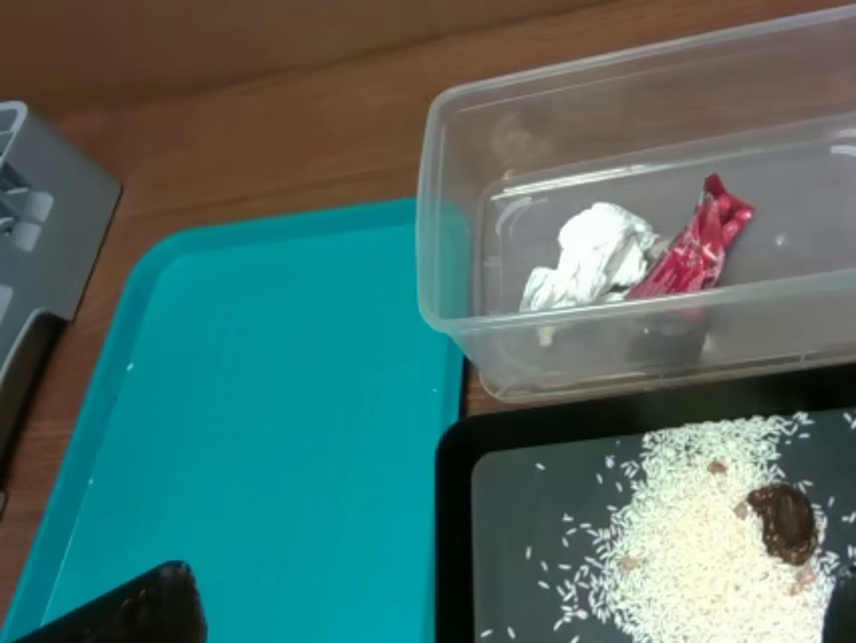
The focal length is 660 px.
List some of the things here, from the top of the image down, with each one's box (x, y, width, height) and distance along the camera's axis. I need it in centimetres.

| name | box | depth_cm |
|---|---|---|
| red wrapper | [628, 175, 125, 123] | 42.2 |
| crumpled white tissue | [520, 202, 139, 108] | 42.2 |
| dark brown lump | [747, 484, 71, 82] | 33.6 |

